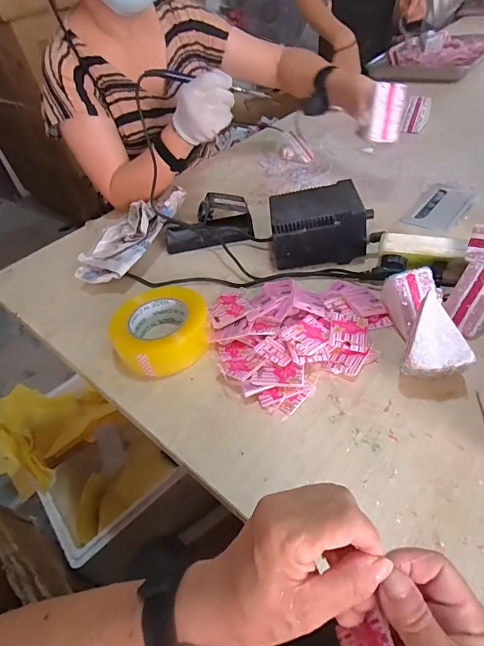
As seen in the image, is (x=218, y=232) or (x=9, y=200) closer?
(x=218, y=232)

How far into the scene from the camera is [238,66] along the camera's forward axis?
92.9 centimetres

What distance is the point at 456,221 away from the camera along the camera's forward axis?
69.0 centimetres

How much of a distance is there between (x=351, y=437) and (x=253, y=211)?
1.764 feet

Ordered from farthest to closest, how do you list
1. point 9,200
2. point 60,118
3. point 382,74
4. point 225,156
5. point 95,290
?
point 9,200, point 382,74, point 225,156, point 60,118, point 95,290

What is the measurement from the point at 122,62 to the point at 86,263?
0.48 m

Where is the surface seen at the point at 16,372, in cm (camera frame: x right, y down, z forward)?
(-92.1, 20.0, 158.7)

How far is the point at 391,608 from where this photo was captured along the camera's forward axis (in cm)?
21.7

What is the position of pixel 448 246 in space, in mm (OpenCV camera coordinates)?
(288, -107, 544)

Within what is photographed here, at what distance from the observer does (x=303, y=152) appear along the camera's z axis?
964 mm

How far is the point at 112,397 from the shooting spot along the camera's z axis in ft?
1.61

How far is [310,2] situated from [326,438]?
1.40m

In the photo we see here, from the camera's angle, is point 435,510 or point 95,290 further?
point 95,290

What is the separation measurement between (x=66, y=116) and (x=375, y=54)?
1.32 metres

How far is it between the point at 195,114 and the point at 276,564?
0.69m

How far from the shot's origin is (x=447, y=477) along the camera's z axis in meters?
0.37

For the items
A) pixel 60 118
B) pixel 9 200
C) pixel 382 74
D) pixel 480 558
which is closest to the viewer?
pixel 480 558

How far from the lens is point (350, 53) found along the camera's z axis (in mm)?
1151

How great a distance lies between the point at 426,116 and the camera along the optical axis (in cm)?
102.5

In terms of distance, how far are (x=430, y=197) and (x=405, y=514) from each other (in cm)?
62.5

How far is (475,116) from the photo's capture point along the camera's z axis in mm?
1081

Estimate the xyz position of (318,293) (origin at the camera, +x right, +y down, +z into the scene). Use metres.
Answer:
(0.113, -0.044, 0.574)
